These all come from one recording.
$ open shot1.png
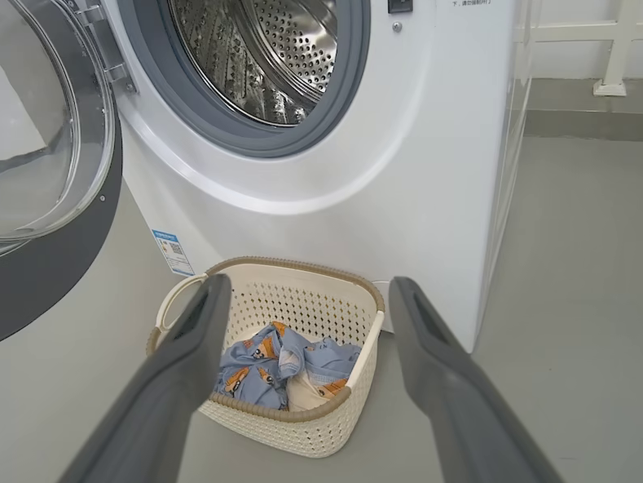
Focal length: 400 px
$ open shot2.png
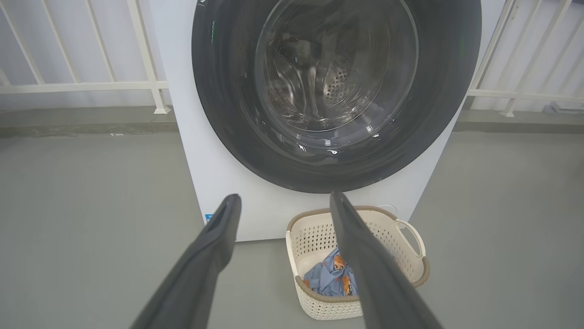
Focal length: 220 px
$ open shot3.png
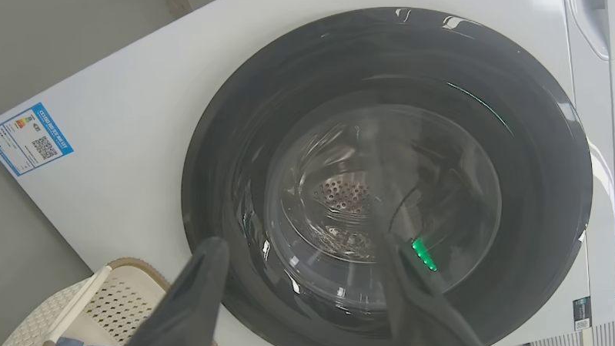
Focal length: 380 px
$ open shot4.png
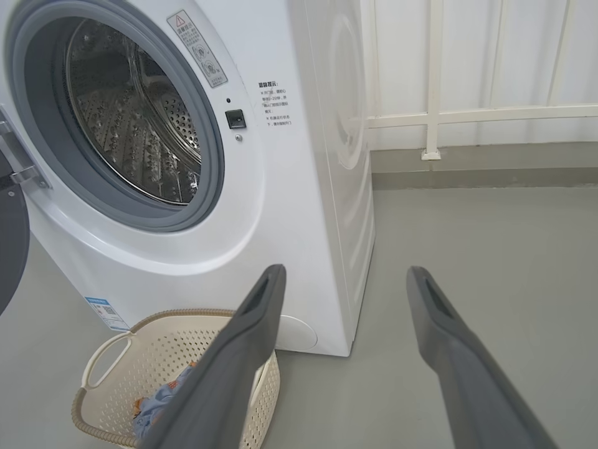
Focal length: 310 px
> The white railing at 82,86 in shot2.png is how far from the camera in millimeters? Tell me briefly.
977 mm.
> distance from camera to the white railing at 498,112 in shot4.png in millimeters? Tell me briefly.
Somewhere near 943 mm.
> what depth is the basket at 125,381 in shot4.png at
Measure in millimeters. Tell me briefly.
I'd estimate 549 mm.
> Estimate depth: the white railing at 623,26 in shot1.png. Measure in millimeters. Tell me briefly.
893 mm.
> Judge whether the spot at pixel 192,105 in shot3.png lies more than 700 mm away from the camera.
nope
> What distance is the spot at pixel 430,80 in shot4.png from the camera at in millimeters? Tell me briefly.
Looks like 962 mm.
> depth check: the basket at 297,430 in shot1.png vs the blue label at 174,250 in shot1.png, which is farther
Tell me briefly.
The blue label is the farther one.
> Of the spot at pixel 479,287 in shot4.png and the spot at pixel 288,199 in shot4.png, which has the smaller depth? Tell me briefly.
The spot at pixel 288,199 in shot4.png is the nearer one.
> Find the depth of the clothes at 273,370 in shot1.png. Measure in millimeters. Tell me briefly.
Roughly 530 mm from the viewpoint.
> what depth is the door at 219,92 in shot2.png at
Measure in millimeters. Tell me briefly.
The camera is 362 mm from the door at 219,92 in shot2.png.
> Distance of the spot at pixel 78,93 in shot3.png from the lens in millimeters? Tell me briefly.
About 422 mm from the camera.
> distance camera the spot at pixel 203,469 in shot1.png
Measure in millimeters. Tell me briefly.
501 mm from the camera.
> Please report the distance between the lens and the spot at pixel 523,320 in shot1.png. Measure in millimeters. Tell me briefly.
About 608 mm.
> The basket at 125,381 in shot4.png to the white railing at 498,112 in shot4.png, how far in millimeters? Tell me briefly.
Looks like 1203 mm.
